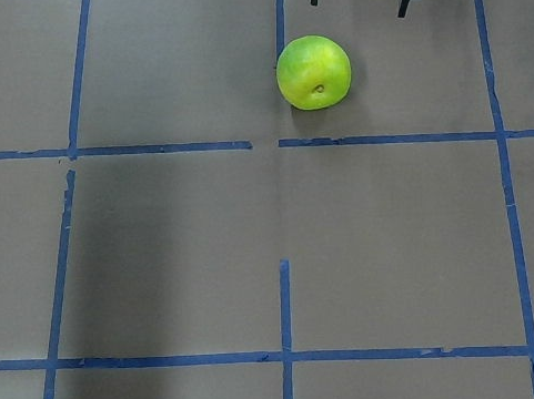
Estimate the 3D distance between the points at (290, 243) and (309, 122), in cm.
15.0
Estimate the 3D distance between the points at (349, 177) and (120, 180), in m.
0.26
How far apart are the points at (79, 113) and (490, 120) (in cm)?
47.6
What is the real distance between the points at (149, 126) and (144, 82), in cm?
5.9
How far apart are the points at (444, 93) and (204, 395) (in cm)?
43.1
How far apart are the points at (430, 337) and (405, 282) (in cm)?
6.1
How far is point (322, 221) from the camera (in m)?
0.84
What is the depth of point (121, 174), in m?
0.88
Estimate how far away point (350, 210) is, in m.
0.85
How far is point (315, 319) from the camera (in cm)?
79.8
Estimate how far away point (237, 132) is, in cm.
89.4
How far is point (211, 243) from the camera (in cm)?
83.8
